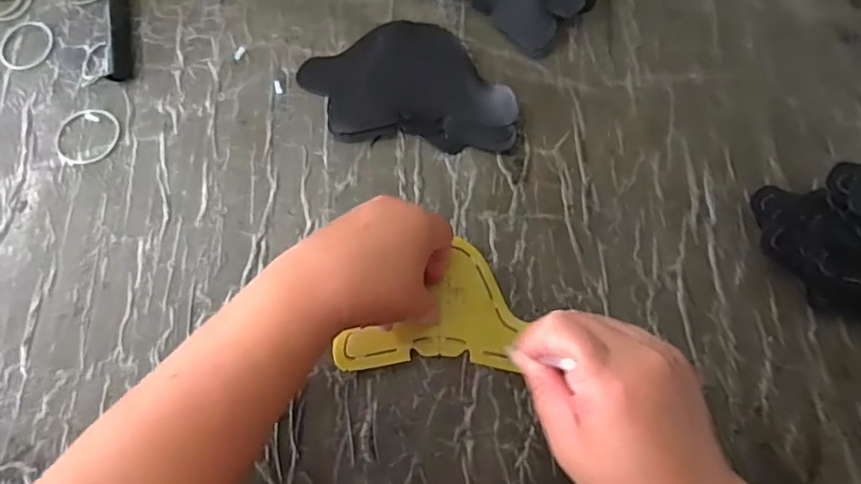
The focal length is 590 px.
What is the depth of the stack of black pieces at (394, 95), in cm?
46.0
